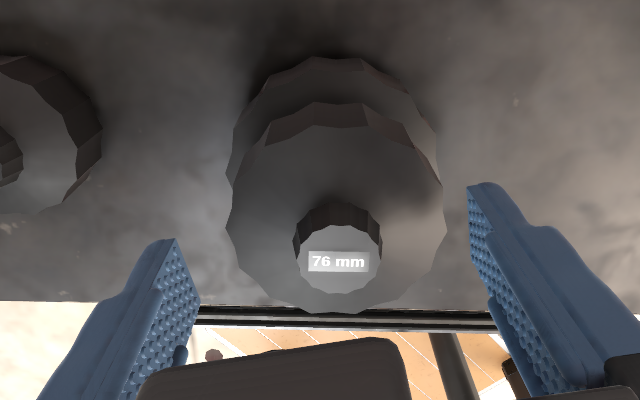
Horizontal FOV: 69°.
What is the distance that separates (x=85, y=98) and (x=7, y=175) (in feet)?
0.166

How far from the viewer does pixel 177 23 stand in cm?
21.1

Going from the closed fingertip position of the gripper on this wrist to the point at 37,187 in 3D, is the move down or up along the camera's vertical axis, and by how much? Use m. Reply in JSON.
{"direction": "up", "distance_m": 0.022}

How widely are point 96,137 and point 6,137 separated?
0.040 meters

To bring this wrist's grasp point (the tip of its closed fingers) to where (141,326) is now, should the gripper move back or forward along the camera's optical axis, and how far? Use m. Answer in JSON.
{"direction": "back", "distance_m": 0.039}

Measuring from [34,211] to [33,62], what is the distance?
69mm

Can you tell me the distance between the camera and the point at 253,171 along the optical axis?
161 millimetres

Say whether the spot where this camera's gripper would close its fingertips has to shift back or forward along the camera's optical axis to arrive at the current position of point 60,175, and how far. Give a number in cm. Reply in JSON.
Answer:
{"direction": "forward", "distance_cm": 5.4}

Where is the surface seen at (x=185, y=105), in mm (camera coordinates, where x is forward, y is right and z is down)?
(228, -66, -46)

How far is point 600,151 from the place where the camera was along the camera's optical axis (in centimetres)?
24.0

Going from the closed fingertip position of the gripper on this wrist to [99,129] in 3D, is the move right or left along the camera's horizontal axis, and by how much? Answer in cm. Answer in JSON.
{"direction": "left", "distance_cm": 11.0}

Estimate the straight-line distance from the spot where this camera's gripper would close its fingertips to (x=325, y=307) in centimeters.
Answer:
4.1

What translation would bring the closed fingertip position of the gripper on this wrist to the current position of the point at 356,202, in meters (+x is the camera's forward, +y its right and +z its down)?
(0.001, 0.011, -0.015)

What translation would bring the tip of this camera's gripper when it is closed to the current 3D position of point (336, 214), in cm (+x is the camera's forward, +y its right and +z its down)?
(-0.4, 0.4, -1.1)

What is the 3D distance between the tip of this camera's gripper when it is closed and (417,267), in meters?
0.042

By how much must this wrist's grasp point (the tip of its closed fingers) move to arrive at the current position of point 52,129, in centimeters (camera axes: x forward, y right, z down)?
(4.5, -11.7, -4.6)

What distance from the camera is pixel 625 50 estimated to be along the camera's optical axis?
0.217m

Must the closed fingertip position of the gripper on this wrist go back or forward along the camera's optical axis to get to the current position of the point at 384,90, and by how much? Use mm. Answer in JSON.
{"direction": "forward", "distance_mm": 39}

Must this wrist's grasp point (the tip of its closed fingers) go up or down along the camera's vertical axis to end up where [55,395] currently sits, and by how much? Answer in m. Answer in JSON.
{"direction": "down", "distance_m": 0.026}

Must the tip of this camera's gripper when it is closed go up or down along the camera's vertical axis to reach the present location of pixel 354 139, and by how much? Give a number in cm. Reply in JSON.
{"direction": "up", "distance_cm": 3.6}
